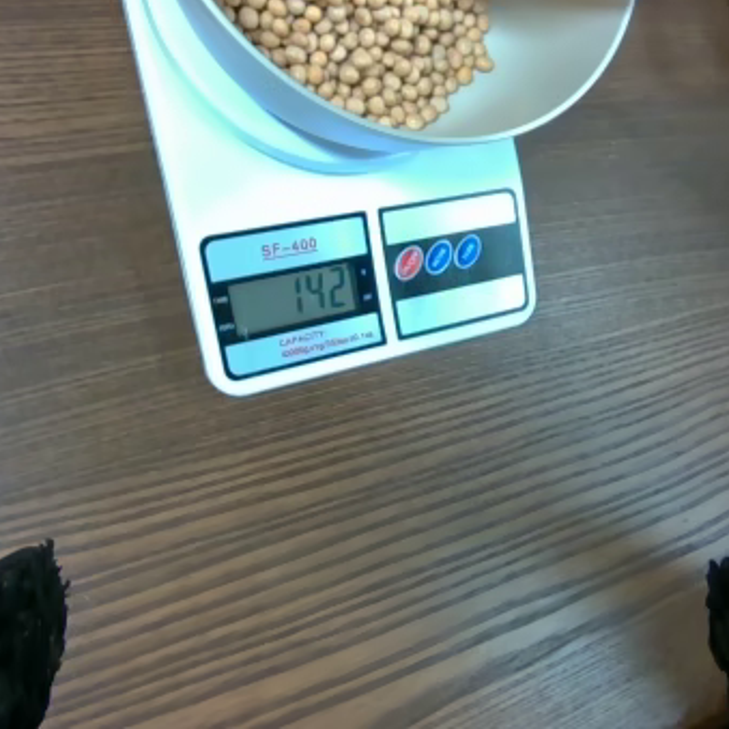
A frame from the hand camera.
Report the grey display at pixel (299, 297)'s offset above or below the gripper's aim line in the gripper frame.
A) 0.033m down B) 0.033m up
A
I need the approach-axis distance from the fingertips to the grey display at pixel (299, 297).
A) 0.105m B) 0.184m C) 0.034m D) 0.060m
B
